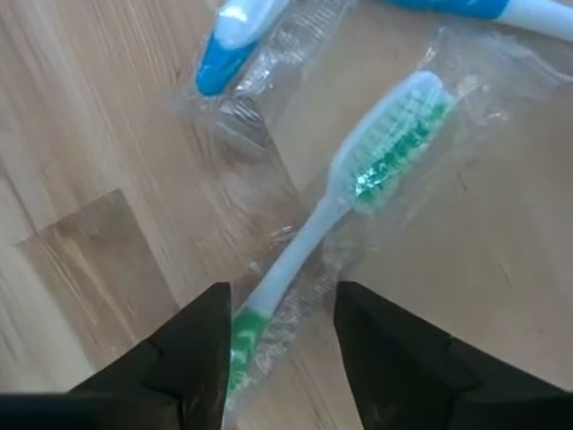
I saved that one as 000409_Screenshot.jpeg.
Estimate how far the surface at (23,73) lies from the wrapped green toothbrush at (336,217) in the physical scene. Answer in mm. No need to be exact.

Approx. 96 mm.

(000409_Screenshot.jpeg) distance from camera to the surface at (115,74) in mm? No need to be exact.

Approx. 115 mm.

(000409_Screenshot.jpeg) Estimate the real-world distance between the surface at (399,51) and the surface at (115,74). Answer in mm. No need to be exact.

Approx. 72 mm.

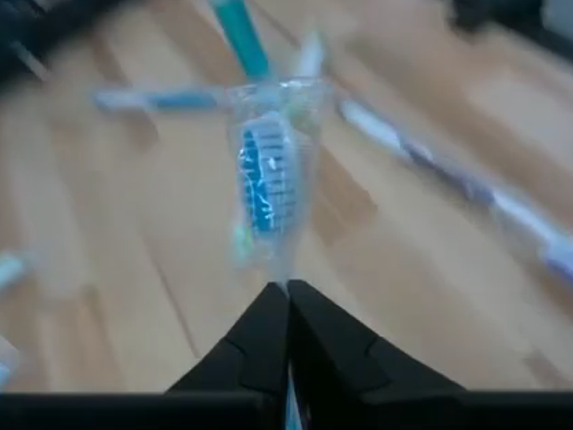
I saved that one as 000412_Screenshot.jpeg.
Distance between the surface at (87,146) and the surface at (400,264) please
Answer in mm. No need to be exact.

Approx. 269 mm.

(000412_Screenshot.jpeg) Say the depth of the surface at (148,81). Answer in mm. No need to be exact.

Approx. 382 mm.

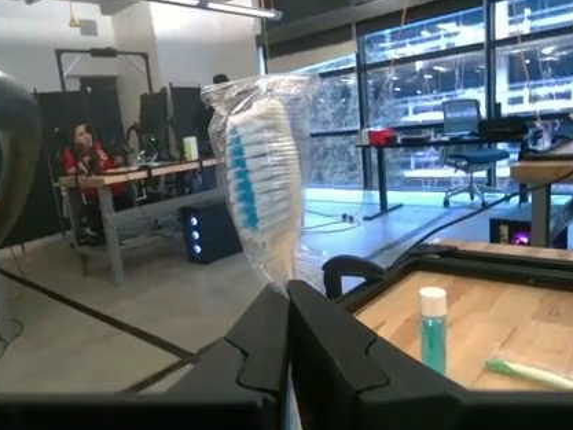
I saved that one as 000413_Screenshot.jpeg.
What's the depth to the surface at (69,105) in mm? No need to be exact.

Approx. 4329 mm.

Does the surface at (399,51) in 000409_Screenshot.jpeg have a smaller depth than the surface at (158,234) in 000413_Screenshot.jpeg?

Yes.

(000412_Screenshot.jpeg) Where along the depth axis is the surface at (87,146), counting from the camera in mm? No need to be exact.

Approx. 359 mm.

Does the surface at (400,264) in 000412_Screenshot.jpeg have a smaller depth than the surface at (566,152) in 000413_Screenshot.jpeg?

Yes.

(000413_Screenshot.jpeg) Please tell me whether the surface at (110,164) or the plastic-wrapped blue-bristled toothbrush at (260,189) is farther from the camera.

The surface at (110,164).

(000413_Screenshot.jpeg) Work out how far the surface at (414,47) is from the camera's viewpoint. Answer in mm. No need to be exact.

Approx. 4732 mm.

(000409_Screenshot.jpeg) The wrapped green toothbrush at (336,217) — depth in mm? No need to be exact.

Approx. 110 mm.

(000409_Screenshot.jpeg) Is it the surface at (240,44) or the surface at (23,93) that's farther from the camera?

The surface at (23,93).

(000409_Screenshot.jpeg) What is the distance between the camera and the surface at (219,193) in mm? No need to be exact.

Approx. 114 mm.

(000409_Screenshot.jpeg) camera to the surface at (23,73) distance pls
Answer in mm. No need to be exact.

Approx. 119 mm.

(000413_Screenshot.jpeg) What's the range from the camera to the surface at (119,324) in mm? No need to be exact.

Approx. 2736 mm.

